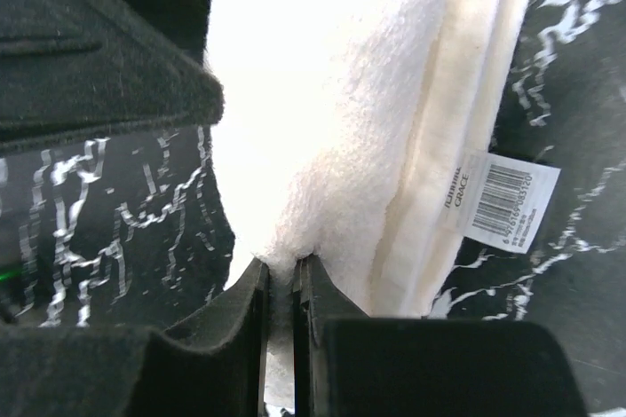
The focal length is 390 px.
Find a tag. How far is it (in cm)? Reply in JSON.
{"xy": [501, 190], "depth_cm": 13.6}
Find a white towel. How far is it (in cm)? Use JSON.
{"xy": [362, 80], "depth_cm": 11.0}
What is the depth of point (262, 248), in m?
0.125
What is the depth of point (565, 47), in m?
0.118
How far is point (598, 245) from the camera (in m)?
0.126
